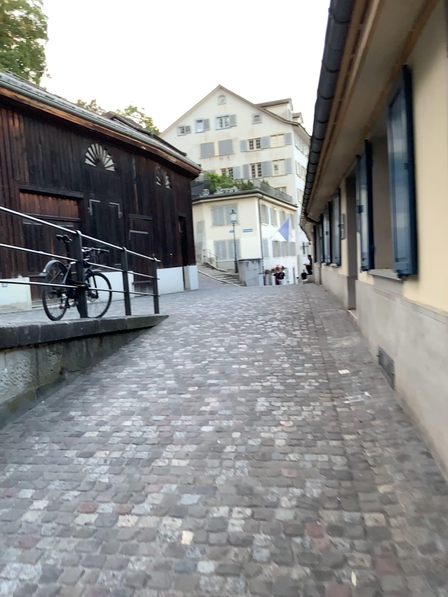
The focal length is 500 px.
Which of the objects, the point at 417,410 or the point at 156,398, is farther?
the point at 156,398

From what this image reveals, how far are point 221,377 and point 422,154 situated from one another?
9.07 feet

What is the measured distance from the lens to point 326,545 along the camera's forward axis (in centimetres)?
217

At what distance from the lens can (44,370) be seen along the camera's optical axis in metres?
4.45

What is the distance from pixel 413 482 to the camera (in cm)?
260

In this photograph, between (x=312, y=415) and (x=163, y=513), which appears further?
(x=312, y=415)

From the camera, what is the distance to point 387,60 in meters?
3.18

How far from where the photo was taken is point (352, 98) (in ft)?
12.9

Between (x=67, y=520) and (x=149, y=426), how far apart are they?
3.79 ft

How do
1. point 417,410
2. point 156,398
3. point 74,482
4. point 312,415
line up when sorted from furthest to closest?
point 156,398 → point 312,415 → point 417,410 → point 74,482

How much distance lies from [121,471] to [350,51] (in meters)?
2.95

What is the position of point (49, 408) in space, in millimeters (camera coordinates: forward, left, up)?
(4102, 1434, -958)

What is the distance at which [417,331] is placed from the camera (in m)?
3.06

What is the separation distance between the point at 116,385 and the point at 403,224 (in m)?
2.91

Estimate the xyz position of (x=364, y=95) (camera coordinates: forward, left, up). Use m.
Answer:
(3.81, -1.08, 1.50)

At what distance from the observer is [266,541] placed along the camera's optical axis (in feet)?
7.32

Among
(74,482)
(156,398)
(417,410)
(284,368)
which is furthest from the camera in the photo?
(284,368)

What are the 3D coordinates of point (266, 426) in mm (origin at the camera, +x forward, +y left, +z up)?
(3486, -301, -945)

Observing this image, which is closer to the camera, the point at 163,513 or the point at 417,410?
the point at 163,513

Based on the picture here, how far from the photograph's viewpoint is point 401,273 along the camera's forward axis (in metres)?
3.17

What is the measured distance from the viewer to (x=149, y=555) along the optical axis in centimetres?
218

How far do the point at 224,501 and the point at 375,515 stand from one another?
2.45ft

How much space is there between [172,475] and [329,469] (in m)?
0.90
